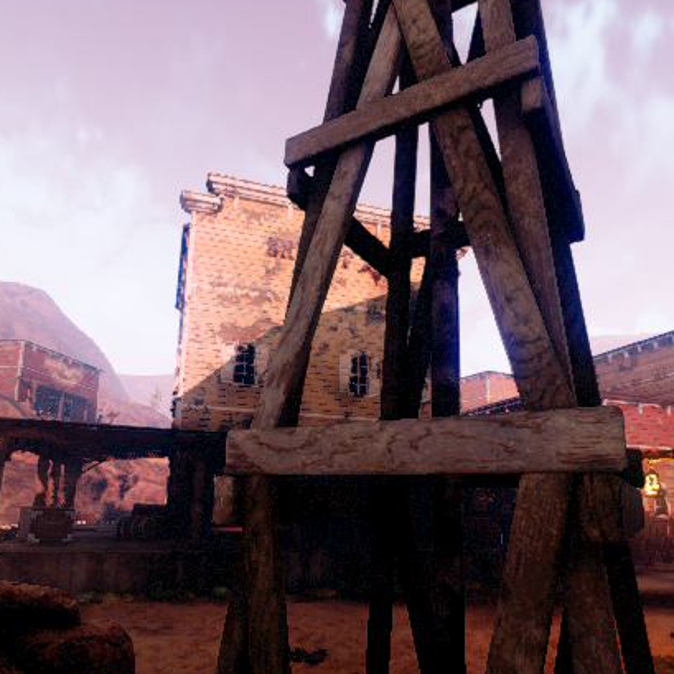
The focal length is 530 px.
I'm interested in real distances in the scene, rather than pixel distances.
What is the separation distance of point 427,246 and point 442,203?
0.67m

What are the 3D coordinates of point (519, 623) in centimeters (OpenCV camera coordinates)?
(51, 80, 138)

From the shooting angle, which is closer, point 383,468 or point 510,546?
point 510,546

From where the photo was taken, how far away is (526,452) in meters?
1.53

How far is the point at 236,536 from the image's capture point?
16.6 metres

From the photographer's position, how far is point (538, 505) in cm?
147

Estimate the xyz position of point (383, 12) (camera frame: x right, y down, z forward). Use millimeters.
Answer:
(271, -1880, 3389)

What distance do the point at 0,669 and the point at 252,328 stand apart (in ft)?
49.0

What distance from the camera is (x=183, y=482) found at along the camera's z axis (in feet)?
51.3

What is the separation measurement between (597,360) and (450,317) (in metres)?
33.4

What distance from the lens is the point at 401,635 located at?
8.21m

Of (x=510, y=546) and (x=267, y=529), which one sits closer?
(x=510, y=546)

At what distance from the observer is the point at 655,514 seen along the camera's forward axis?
2334cm

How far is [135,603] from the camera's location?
10168mm

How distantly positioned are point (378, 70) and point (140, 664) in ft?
23.6

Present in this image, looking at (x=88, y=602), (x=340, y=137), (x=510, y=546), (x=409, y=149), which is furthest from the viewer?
(x=88, y=602)

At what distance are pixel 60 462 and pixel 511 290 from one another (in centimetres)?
1897

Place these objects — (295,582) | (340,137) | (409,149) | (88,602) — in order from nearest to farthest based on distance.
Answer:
(340,137)
(409,149)
(88,602)
(295,582)

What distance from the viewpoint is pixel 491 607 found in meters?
10.8

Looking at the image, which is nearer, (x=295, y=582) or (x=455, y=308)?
(x=455, y=308)

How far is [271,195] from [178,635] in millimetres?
14828

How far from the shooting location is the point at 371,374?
18.6 m

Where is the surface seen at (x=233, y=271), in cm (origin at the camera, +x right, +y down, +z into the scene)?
(-349, -212, 1813)
